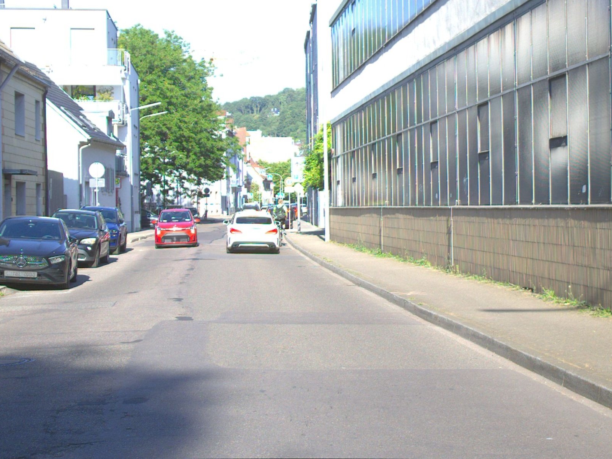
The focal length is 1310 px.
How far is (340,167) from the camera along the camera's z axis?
5532cm

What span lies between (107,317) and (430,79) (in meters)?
14.2

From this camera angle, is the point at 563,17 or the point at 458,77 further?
the point at 458,77

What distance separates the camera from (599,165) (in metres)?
17.6

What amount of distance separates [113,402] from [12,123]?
31.4 m

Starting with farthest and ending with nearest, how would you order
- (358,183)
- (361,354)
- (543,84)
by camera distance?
(358,183) → (543,84) → (361,354)

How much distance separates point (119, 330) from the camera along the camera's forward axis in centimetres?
1691

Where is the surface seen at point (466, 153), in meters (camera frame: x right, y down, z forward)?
(3.26, -1.53, 26.63)

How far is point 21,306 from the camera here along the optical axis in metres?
22.2

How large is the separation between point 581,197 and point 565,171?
101 cm

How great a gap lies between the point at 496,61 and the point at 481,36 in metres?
1.10

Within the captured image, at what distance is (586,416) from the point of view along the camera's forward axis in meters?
9.97

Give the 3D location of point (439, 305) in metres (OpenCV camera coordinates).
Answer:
(1.99, 1.13, 19.55)

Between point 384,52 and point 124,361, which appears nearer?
point 124,361

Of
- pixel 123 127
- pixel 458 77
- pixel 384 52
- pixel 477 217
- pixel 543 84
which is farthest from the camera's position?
pixel 123 127

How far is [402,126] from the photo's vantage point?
116ft

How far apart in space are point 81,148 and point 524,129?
38.6m

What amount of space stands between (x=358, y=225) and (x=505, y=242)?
2277 centimetres

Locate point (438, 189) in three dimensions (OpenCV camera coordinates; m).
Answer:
(3.07, -0.93, 30.34)

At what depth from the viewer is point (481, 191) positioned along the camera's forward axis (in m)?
25.6

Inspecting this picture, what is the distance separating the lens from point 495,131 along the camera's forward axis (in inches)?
957

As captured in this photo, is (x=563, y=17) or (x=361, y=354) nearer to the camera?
(x=361, y=354)

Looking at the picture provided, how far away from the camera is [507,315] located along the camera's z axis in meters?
17.9
